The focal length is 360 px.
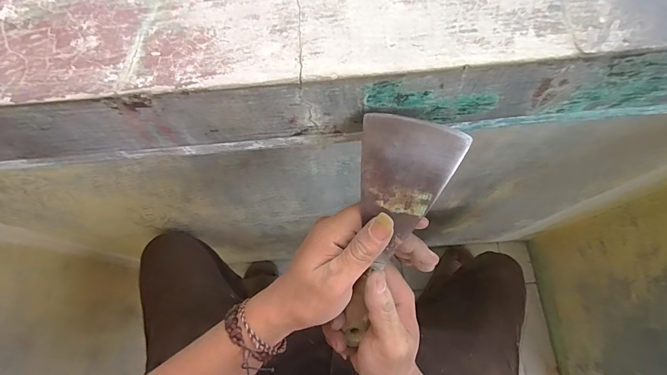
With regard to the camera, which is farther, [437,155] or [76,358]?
[76,358]

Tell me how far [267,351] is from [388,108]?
0.681 feet

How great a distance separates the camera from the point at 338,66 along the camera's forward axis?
0.635ft

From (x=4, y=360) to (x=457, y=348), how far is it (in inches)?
26.71

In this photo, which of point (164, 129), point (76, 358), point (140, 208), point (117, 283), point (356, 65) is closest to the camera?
point (356, 65)

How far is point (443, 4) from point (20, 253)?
0.698m

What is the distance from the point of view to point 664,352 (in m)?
0.646

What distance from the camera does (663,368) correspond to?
25.82 inches

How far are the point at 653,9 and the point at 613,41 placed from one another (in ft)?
0.112

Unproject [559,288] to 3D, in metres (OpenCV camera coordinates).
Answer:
(0.577, 0.257, 0.915)

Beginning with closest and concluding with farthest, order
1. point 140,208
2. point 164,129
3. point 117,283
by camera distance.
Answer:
point 164,129, point 140,208, point 117,283

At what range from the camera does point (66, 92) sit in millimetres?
190

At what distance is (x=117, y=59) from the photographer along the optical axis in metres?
0.198

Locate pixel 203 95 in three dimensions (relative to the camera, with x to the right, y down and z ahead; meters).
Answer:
(-0.071, -0.050, 0.195)

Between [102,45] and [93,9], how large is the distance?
0.028 m

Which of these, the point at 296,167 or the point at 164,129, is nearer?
the point at 164,129

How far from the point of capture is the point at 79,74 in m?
0.194

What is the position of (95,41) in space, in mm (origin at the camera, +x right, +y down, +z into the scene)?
(-134, -82, 202)

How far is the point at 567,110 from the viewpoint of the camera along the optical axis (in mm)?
250

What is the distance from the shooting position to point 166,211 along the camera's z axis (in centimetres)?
53.0

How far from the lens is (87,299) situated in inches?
26.74

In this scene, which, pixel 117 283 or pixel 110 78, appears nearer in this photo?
pixel 110 78

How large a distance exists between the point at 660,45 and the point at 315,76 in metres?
0.187
